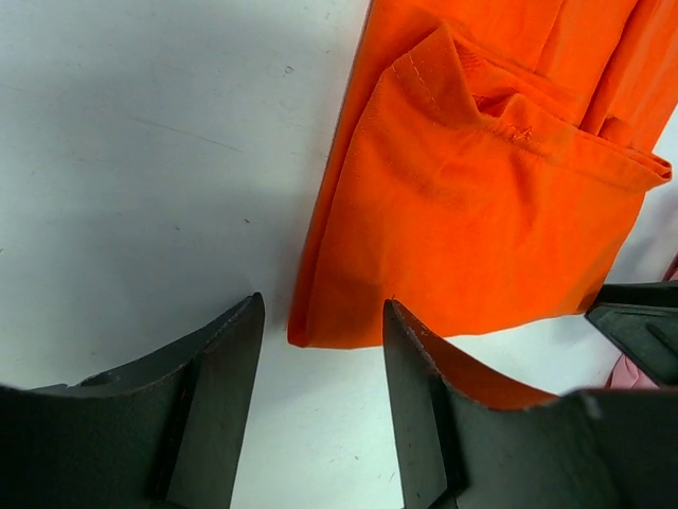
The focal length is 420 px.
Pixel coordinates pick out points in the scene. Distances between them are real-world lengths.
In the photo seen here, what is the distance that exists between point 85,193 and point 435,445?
4.02 inches

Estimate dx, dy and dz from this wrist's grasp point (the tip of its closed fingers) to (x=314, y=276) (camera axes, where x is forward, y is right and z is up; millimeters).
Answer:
(4, -3, 11)

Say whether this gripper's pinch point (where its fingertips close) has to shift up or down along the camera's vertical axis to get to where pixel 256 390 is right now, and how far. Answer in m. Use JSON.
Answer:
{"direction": "down", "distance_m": 0.038}

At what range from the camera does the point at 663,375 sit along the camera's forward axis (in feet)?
0.895

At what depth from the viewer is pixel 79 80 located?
0.316 feet

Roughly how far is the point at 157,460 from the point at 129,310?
0.071 meters

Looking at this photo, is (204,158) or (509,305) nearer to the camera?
(204,158)

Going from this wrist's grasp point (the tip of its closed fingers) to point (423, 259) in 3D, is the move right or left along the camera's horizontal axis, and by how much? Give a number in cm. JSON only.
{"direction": "right", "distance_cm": 4.3}

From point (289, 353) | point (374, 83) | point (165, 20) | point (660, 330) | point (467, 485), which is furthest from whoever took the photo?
point (660, 330)

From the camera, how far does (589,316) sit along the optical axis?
279 millimetres

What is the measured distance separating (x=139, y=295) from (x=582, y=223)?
0.813ft

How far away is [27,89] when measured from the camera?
92 millimetres

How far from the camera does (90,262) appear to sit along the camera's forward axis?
0.375 feet

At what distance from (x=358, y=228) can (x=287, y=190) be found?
0.030 m

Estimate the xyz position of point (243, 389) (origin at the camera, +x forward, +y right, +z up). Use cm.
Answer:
(12.4, -2.8, -4.0)

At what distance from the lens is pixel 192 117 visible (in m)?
0.114

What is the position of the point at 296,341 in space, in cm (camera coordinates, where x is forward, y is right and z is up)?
(16.6, -1.7, -3.4)

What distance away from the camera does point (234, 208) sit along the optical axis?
132mm

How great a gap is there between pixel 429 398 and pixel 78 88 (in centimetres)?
10.4

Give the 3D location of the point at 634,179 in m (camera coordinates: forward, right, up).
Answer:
(0.257, 0.186, 0.049)

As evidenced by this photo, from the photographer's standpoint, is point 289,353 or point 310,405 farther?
point 310,405

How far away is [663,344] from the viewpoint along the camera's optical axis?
0.270 meters

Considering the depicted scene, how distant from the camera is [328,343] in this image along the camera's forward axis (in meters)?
0.165

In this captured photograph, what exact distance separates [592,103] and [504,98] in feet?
0.294

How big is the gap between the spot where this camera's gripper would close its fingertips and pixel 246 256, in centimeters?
3.2

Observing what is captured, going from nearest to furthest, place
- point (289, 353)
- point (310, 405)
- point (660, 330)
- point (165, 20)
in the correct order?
1. point (165, 20)
2. point (289, 353)
3. point (310, 405)
4. point (660, 330)
